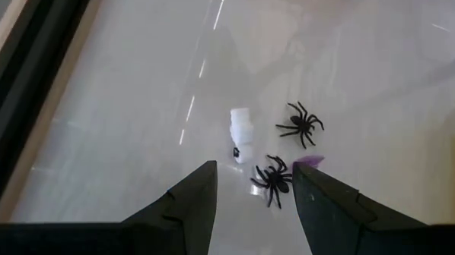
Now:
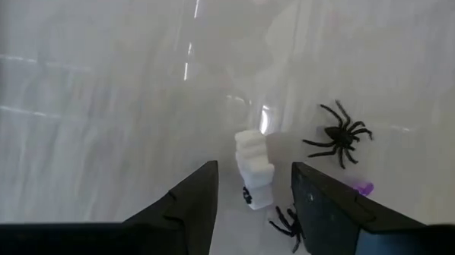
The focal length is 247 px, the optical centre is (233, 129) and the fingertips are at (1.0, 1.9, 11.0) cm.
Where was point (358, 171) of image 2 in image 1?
[315, 149]
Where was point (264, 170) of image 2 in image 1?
[247, 130]
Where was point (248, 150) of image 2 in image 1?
[238, 118]
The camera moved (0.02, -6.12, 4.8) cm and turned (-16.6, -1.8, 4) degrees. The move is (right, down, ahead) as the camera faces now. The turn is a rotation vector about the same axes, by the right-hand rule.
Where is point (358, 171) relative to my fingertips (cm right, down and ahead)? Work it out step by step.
Match in image 1: (315, 149)
Lens distortion: small
Without the rotation = (315, 149) rotated by (16.6, 1.8, -4) degrees = (324, 70)
Disparity in y = 70 - 171 = -101 px
Pixels from centre = 70 - 129 = -59 px
Depth = (focal length * move down - pixels from centre * move ahead) / disparity = (247 * (-6.12) - (-59) * 4.8) / (-101) = (-1511.64 - (-283.2)) / (-101) = -1228.44 / (-101) = 12.2 cm
Right of the camera = (x - centre x) * depth / focal length = (358 - 233) * 12.2 / 247 = 6.2 cm
Down from the camera = (y - centre y) * depth / focal length = (171 - 129) * 12.2 / 247 = 2.1 cm
Offset = (right, down, depth) - fingertips = (6.2, 2.1, 12.2) - (1.0, 1.9, 11.0) = (5.2, 0.2, 1.2) cm
If I closed now, would that point be between the fingertips? no
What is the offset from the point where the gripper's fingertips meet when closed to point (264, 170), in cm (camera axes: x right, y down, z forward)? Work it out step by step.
Match in image 1: (247, 130)
Lens distortion: small
Without the rotation = (247, 130) rotated by (16.6, 1.8, -4) degrees = (253, 55)
Disparity in y = 55 - 170 = -115 px
Pixels from centre = 55 - 129 = -74 px
Depth = (focal length * move down - pixels from centre * move ahead) / disparity = (247 * (-6.12) - (-74) * 4.8) / (-115) = (-1511.64 - (-355.2)) / (-115) = -1156.44 / (-115) = 10.1 cm
Right of the camera = (x - centre x) * depth / focal length = (264 - 233) * 10.1 / 247 = 1.3 cm
Down from the camera = (y - centre y) * depth / focal length = (170 - 129) * 10.1 / 247 = 1.7 cm
Offset = (right, down, depth) - fingertips = (1.3, 1.7, 10.1) - (1.0, 1.9, 11.0) = (0.3, -0.2, -0.9) cm
If I closed now, would that point be between the fingertips? yes
